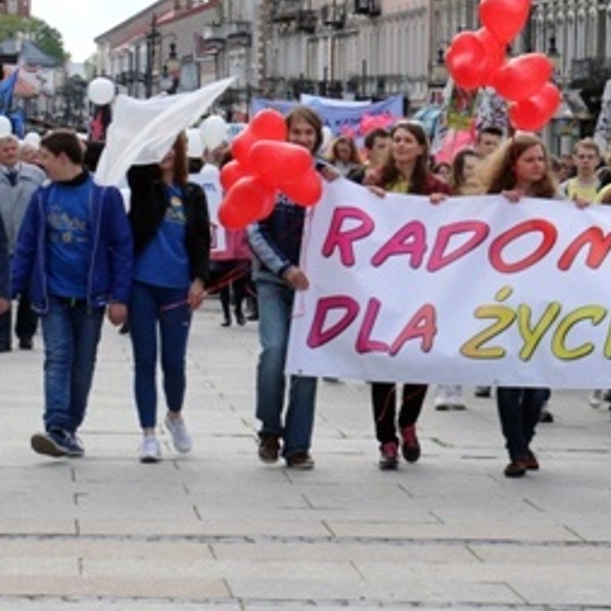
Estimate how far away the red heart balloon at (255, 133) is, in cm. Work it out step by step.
Edge pixels: (231, 149), (285, 120)
Real size ≈ 30.9 cm
Size in the image = sqrt((285 - 231)^2 + (149 - 120)^2) = 61 px
Focal length ≈ 2660 px
Distance = focal length * real size / size in the image = 2660 * 30.9 / 61 = 1347.4 cm
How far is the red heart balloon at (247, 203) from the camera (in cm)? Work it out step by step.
Edge pixels: (220, 203), (275, 203)
Real size ≈ 26.9 cm
Size in the image = 275 - 220 = 55 px
Distance = focal length * real size / size in the image = 2660 * 26.9 / 55 = 1301.0 cm
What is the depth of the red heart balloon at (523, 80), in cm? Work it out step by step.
Edge pixels: (494, 78), (552, 78)
Real size ≈ 35.5 cm
Size in the image = 552 - 494 = 58 px
Distance = focal length * real size / size in the image = 2660 * 35.5 / 58 = 1628.1 cm
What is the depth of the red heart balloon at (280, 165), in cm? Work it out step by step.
Edge pixels: (246, 165), (314, 165)
Real size ≈ 33.1 cm
Size in the image = 314 - 246 = 68 px
Distance = focal length * real size / size in the image = 2660 * 33.1 / 68 = 1294.8 cm
